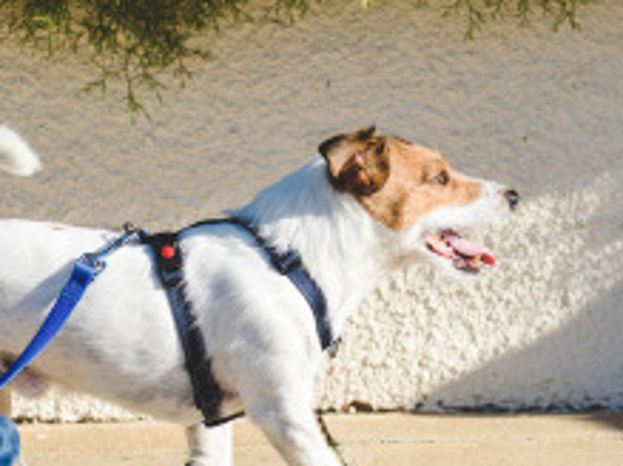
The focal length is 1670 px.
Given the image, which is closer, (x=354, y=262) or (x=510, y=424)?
(x=354, y=262)

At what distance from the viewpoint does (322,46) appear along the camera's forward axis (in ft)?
14.8

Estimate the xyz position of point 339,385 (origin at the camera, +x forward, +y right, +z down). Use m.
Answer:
(4.72, 0.08, 0.43)

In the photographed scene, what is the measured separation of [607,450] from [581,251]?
63 centimetres

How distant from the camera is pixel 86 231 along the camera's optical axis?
3.66 meters

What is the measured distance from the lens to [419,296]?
4.68 metres

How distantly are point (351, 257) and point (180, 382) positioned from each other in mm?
487

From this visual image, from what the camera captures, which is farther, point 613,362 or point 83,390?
point 613,362

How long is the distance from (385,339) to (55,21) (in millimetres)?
1280

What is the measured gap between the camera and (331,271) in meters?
3.67

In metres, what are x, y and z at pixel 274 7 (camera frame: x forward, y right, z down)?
(4.49, -0.10, -0.61)

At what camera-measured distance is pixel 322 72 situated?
14.8 ft

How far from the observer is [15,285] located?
3.42 metres

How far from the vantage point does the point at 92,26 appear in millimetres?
4392

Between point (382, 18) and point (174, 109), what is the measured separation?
613 millimetres

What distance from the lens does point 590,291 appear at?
15.6 ft

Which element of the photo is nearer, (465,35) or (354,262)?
(354,262)

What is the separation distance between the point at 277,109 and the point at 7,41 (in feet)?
2.45

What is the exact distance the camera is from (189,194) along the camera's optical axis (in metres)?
4.52

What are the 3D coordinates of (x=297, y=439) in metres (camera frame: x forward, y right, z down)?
(3.43, -0.03, 0.42)

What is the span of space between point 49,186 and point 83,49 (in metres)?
0.38
